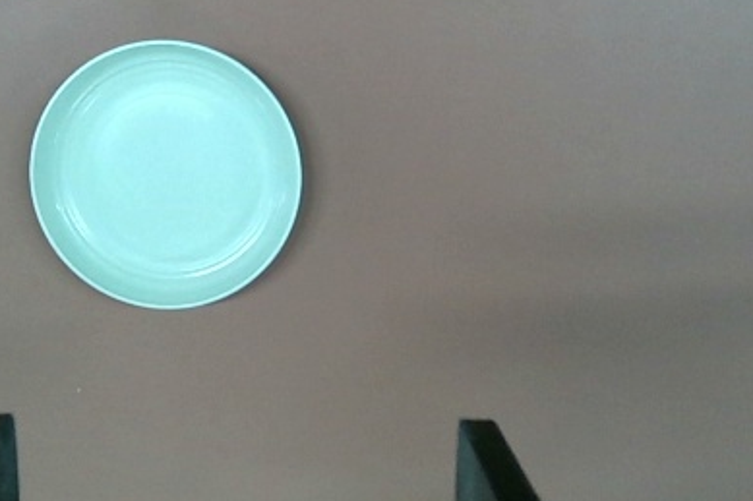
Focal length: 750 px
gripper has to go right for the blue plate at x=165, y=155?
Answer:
nope
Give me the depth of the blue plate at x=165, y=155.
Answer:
56.5 centimeters
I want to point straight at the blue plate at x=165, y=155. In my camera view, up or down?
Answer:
up
